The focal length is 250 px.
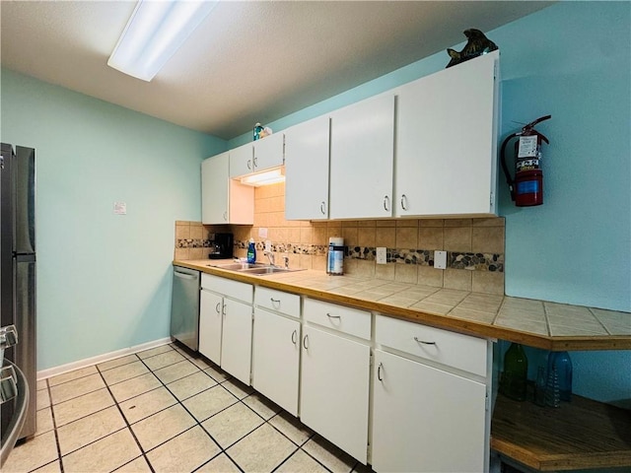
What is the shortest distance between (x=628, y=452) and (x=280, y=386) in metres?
1.52

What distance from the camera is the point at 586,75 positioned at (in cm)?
120

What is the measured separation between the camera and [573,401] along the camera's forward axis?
116 cm

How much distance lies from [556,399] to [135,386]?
8.64 feet

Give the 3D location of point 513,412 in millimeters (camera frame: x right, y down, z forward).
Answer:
(862, 768, 1111)

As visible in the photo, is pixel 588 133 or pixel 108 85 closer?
pixel 588 133

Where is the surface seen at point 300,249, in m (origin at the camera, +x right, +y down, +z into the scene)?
(-0.14, 0.12, 2.37)

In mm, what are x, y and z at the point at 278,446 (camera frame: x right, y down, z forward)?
(-209, 1189, 1439)

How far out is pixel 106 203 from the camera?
7.66 ft

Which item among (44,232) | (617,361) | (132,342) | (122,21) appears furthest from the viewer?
(132,342)

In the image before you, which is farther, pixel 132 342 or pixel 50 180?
pixel 132 342

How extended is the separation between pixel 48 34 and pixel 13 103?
78 cm

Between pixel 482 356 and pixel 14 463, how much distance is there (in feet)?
7.58

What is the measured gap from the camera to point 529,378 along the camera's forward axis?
1.29 m

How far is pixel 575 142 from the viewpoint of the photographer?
122 cm

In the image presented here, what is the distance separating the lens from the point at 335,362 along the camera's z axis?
1353 mm

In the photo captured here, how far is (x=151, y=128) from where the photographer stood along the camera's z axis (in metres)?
2.59

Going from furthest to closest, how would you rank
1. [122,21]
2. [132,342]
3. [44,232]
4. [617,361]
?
[132,342], [44,232], [122,21], [617,361]

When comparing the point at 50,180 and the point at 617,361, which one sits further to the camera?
the point at 50,180

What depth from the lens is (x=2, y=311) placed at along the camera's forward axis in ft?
4.39

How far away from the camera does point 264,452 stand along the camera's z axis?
1401mm

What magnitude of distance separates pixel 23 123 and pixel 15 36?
66cm

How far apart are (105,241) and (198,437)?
188 cm
